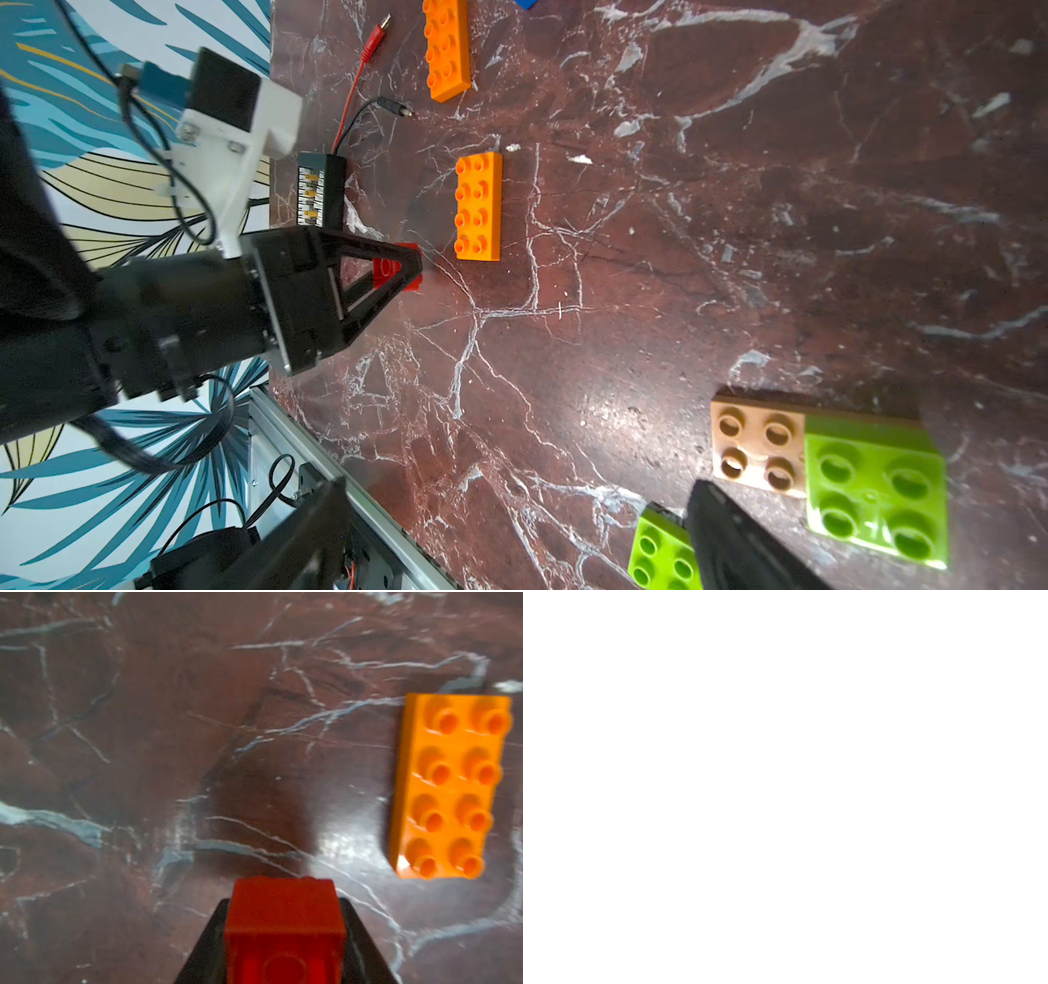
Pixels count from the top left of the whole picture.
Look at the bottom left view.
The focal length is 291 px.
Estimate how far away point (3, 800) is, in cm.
10.2
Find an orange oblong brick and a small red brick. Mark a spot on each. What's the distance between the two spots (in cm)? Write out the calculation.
Orange oblong brick: at (450, 784), depth ≈ 10.1 cm
Small red brick: at (284, 935), depth ≈ 7.2 cm
Difference across the image ≈ 6.6 cm
Depth difference = 10.1 - 7.2 = 2.9 cm
Total distance = √(difference across the image² + depth difference²) = √(6.6² + 2.9²) = 7.2 cm
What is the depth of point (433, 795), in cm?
10.2
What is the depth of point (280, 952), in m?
0.07
